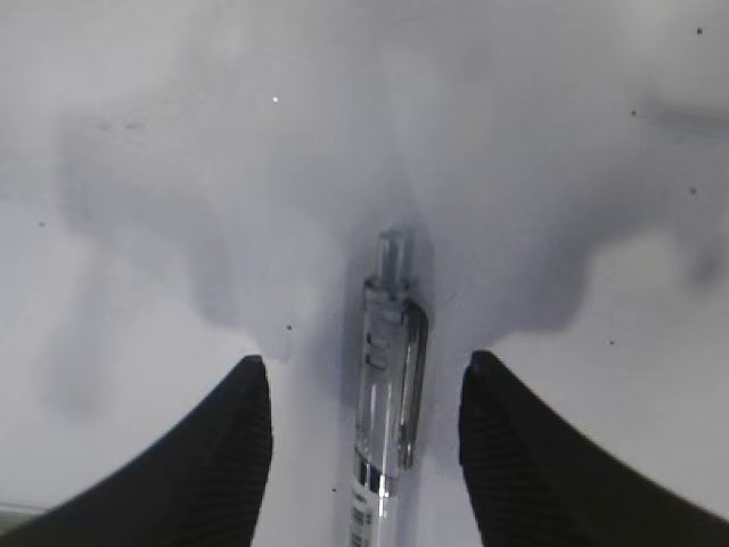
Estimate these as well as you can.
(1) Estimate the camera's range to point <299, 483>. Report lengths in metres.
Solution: Approximately 0.146 m.
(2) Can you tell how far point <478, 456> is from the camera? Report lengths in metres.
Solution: Estimated at 0.105 m.
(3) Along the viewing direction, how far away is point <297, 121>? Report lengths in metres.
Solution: The camera is 0.126 m from point <297, 121>.
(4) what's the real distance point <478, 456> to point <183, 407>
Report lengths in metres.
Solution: ~0.077 m
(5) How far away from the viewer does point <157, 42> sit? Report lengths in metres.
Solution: Maybe 0.123 m.
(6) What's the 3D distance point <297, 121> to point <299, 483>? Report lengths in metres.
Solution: That's roughly 0.092 m.
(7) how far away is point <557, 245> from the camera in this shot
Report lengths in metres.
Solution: That's 0.130 m.
